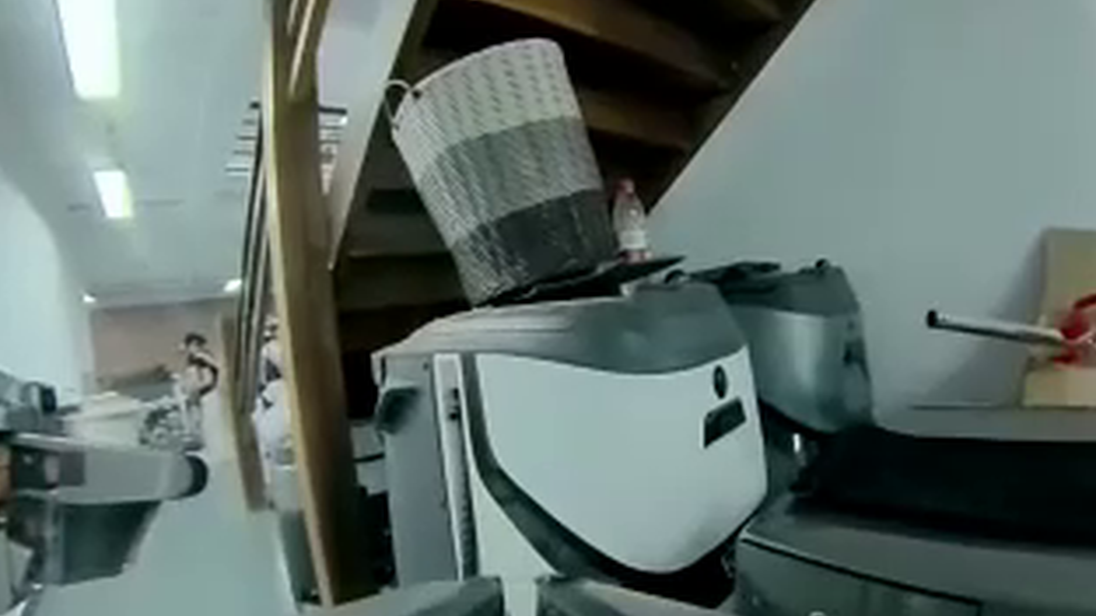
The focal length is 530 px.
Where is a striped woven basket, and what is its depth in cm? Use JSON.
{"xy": [495, 148], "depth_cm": 90.5}
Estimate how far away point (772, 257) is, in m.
1.74
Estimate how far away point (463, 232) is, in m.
0.98
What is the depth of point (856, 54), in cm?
141.6
